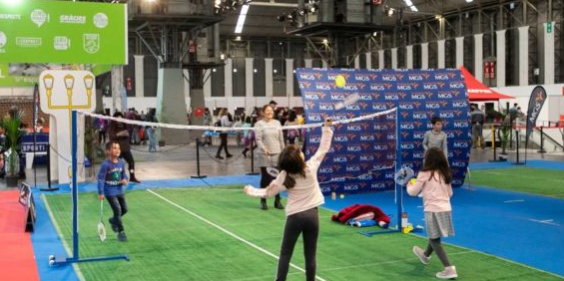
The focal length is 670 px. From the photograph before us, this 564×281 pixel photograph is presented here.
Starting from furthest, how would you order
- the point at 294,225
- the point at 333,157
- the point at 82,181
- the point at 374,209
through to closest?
the point at 82,181, the point at 333,157, the point at 374,209, the point at 294,225

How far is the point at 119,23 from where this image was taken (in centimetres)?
1849

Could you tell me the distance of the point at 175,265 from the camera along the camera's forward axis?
830 cm

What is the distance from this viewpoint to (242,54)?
56.4m

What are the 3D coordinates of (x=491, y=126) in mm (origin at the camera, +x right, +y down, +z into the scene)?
(9466, -651, 30095)

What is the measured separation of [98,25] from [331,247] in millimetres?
11488

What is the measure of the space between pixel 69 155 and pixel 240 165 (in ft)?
21.3

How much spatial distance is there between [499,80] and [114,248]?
35663 millimetres

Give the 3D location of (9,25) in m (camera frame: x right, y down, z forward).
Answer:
(-7.05, -2.98, 17.27)

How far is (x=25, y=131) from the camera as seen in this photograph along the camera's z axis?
58.7ft

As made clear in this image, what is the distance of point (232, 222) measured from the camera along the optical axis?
450 inches

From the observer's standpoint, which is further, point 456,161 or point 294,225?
point 456,161

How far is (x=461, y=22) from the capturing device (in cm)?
4490

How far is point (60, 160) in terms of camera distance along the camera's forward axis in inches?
681

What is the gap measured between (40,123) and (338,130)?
48.8ft

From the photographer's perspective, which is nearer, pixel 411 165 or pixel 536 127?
pixel 411 165

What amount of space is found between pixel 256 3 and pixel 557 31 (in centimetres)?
1791

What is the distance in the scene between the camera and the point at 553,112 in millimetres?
33265

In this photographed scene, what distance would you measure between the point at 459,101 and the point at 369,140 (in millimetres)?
2665

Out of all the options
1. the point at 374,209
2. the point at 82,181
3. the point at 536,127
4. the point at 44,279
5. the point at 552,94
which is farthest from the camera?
the point at 552,94

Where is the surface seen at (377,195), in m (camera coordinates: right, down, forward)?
(2.15, 1.25, 14.92)

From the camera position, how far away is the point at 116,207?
31.8ft

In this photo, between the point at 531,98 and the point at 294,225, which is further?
the point at 531,98
